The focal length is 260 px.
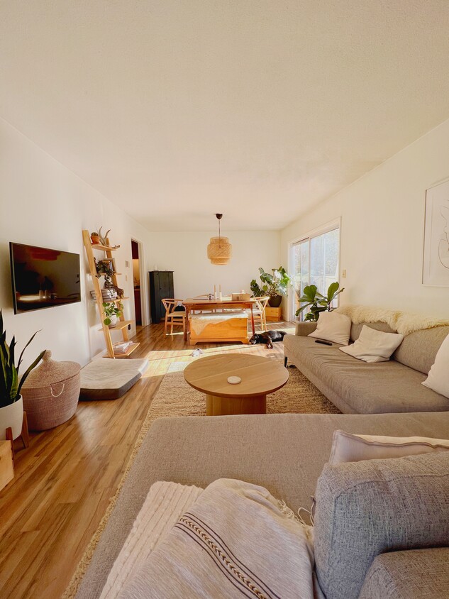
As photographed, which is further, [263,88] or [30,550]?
[263,88]

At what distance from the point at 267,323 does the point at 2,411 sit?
17.6ft

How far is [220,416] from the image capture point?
1.45 meters

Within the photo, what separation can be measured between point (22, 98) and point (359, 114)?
2486mm

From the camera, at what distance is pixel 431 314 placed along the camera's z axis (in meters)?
2.38

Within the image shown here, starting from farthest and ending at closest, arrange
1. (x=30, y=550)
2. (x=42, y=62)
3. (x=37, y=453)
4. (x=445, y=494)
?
(x=37, y=453), (x=42, y=62), (x=30, y=550), (x=445, y=494)

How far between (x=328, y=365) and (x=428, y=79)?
2.15 meters

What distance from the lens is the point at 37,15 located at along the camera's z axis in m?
1.24

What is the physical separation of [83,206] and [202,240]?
4.08m

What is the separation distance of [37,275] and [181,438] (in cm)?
202

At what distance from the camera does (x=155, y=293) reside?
6605 millimetres

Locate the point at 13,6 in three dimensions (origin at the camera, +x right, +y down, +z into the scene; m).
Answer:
(-0.98, -1.36, 1.19)

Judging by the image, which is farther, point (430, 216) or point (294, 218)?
point (294, 218)

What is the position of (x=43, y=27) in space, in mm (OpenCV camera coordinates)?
(-913, -1373, 1291)

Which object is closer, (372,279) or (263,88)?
(263,88)

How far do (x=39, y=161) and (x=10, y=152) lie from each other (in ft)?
1.18

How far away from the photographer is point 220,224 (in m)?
6.32

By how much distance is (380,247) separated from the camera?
119 inches

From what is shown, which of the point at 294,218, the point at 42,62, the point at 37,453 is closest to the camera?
the point at 42,62

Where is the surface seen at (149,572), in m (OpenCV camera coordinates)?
(-0.15, 0.54, 0.51)

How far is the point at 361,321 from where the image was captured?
2.93 meters

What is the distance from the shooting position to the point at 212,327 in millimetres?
4590

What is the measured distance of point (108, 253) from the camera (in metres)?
3.97
